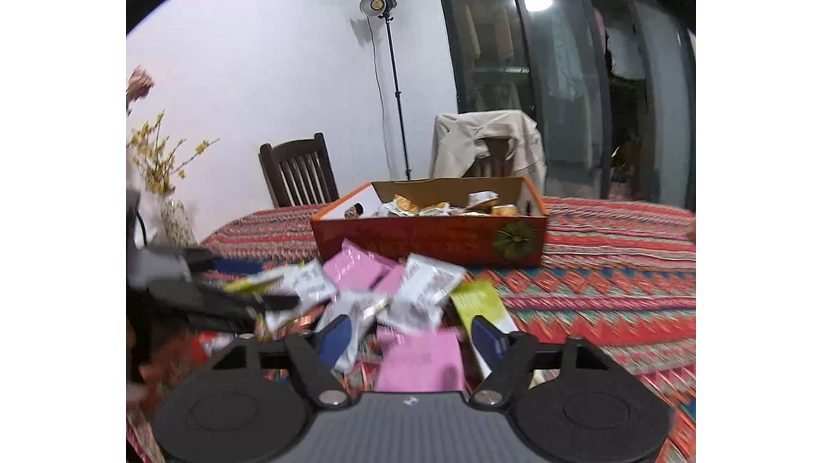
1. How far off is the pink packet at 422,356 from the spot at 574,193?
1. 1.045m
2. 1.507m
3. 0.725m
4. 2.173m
4.
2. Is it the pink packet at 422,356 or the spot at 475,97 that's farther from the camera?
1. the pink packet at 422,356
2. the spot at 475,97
2.
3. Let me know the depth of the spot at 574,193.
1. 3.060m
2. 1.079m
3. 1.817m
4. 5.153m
3.
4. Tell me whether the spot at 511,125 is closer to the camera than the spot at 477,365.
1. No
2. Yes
1.
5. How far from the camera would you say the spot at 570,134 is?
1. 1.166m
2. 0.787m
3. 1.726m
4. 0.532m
3.
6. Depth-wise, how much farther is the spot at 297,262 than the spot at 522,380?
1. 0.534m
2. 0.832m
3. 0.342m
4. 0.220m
3.
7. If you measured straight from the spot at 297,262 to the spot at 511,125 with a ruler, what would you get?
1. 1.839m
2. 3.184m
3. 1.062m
3.
